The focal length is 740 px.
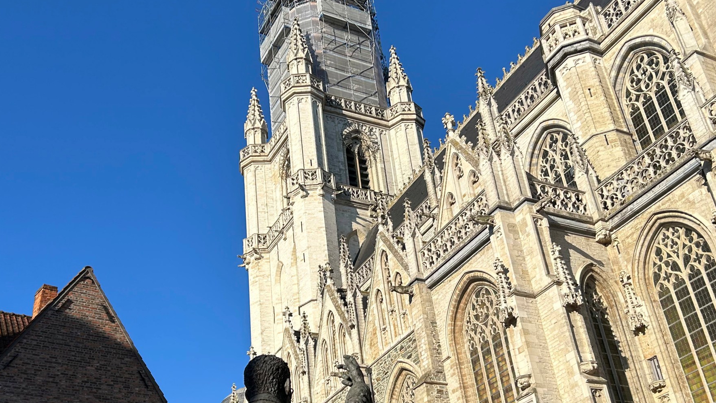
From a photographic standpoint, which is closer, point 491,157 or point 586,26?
point 491,157

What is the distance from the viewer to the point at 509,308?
584 inches

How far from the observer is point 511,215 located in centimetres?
1619

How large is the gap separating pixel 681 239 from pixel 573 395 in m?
4.06

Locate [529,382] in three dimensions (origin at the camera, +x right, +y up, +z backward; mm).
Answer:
(3280, -3461, -14054)

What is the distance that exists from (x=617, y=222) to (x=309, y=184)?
18.7 m

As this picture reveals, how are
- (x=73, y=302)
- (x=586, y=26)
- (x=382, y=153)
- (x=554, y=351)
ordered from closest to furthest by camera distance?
(x=554, y=351) < (x=73, y=302) < (x=586, y=26) < (x=382, y=153)

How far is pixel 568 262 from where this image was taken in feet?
51.9

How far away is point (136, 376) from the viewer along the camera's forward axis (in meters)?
17.1

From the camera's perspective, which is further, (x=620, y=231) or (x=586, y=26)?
(x=586, y=26)

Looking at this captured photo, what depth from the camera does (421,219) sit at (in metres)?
25.4

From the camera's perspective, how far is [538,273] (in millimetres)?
15251

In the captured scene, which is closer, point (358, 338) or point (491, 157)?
point (491, 157)

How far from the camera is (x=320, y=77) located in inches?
1607

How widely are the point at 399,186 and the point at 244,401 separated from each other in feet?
44.6

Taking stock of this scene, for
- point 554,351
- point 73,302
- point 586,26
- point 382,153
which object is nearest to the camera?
point 554,351

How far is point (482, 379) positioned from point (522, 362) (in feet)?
8.82

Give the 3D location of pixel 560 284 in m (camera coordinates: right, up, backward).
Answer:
(4.03, -1.66, -14.71)

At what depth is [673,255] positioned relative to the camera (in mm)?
15256

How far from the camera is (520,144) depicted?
22934 mm

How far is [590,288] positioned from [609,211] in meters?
1.95

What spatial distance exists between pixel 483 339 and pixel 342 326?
28.9 feet

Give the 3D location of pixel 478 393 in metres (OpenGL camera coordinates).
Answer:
(2.75, -4.39, -16.74)
